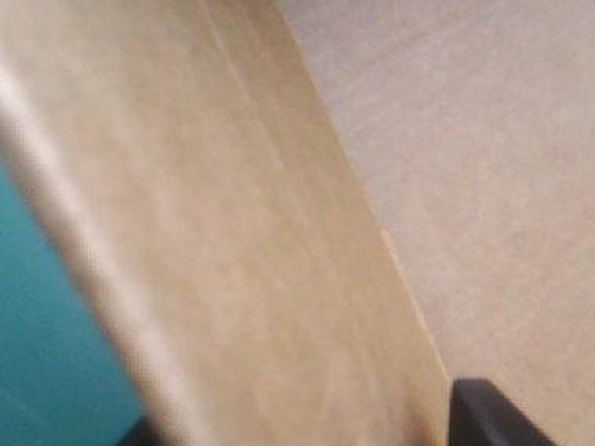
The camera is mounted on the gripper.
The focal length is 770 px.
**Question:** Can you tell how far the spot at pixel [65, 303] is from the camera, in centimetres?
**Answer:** ~29.9 cm.

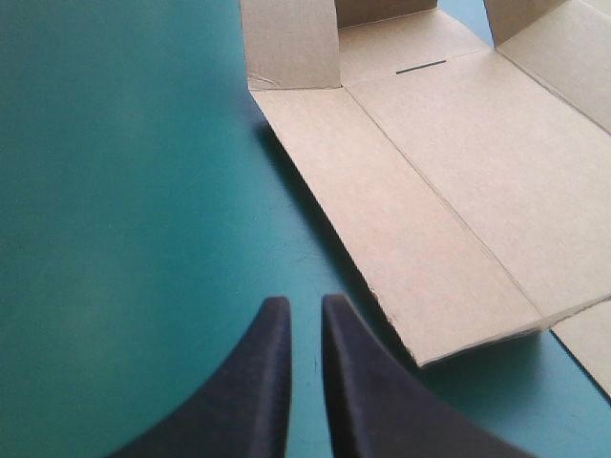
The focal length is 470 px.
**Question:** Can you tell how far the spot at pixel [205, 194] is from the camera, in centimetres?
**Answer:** ~35.5 cm.

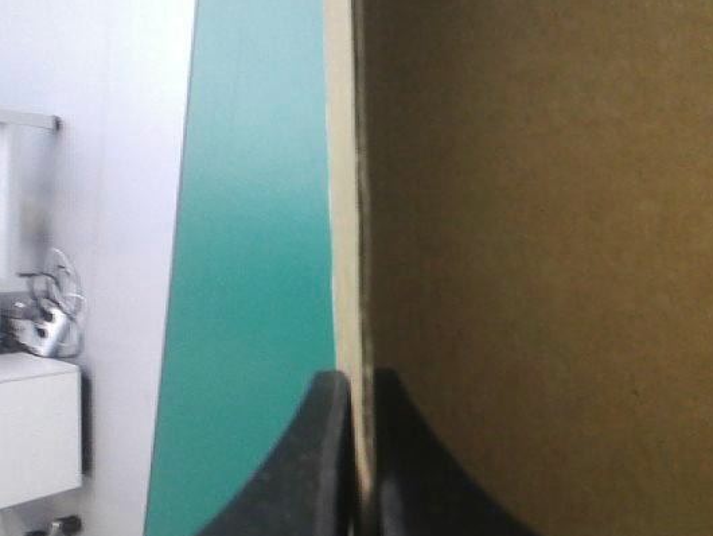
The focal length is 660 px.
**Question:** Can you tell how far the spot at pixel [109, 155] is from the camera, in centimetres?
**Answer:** ~212.4 cm.

